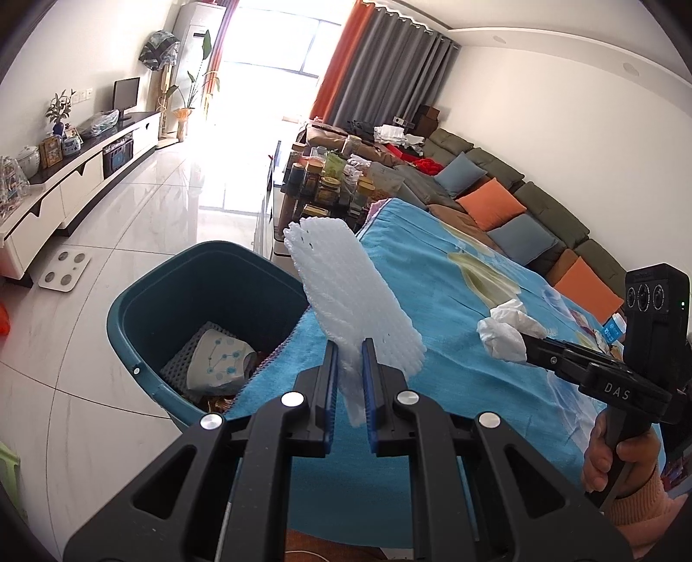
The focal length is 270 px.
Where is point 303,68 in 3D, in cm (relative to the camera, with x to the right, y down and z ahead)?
(-61.8, -290.0, 277.0)

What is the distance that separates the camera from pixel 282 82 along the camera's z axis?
2847 millimetres

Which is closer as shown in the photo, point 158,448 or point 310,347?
point 310,347

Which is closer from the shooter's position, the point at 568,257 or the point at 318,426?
the point at 318,426

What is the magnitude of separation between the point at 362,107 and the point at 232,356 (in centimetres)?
363.7

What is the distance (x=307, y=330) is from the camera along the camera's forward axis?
0.623 ft

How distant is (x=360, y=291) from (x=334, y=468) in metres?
0.102

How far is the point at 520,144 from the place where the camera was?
1857 millimetres

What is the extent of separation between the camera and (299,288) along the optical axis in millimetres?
300

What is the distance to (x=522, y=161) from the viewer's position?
73.41 inches

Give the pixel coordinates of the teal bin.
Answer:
[182, 294]

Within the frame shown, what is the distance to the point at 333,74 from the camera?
8.604ft

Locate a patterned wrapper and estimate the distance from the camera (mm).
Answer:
(216, 359), 264 mm

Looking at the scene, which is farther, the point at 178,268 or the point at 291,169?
the point at 291,169

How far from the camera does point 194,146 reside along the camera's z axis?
2246mm

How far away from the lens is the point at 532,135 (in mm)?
1730

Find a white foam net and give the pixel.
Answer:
(346, 298)

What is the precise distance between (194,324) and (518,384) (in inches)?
16.64

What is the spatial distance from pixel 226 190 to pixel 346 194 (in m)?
1.166

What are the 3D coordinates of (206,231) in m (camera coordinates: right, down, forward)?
(-0.810, -0.279, 1.358)
